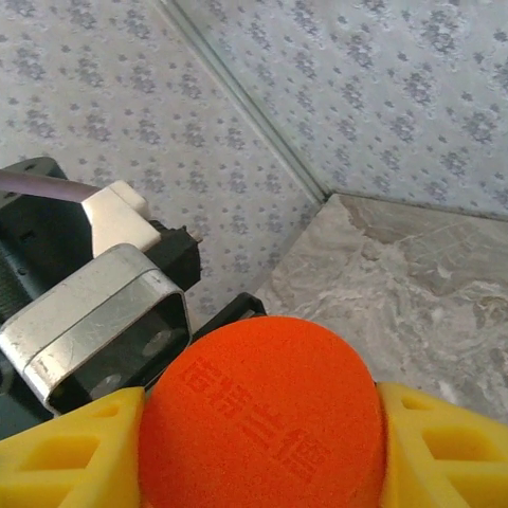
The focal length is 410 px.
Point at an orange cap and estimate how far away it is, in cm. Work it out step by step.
Pixel: (264, 417)
Endpoints: (144, 412), (381, 412)
Size in pixels = 381 - 144 = 237 px
Physical size ~ 4.6 cm
Depth = focal length * physical size / size in pixels = 410 * 4.6 / 237 = 8.0 cm
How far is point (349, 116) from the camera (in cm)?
65.1
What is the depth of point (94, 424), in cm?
7.5
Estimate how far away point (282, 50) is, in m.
0.627
